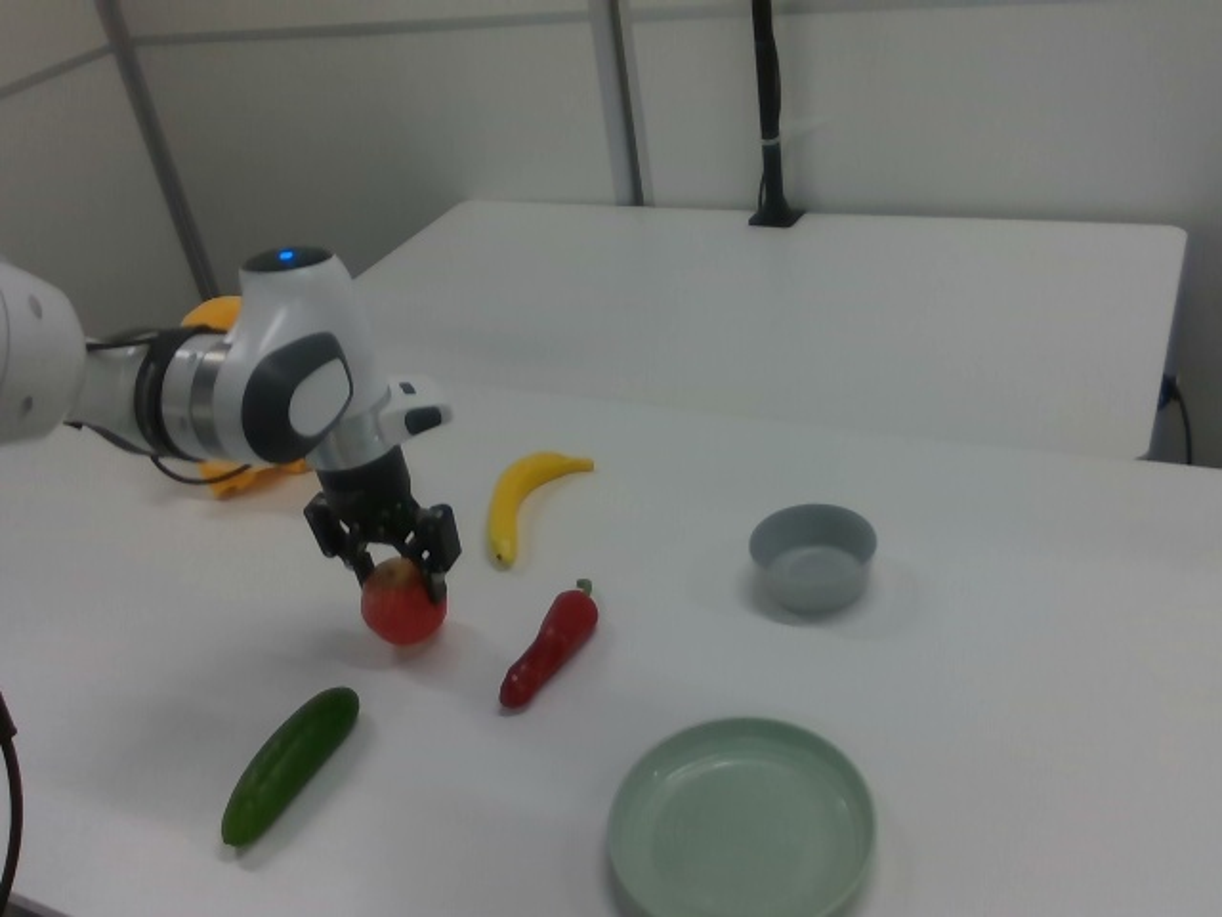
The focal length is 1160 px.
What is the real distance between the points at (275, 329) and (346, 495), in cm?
18.5
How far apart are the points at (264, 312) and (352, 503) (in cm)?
20.1
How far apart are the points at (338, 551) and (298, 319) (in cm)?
28.8
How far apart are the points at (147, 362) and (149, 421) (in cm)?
4.4
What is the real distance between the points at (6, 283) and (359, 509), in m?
0.406
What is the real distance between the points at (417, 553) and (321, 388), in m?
0.225
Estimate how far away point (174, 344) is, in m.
0.866
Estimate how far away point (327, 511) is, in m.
1.058
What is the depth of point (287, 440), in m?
0.847
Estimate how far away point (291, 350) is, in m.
0.852
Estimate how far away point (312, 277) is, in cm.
87.6
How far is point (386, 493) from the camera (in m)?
0.995
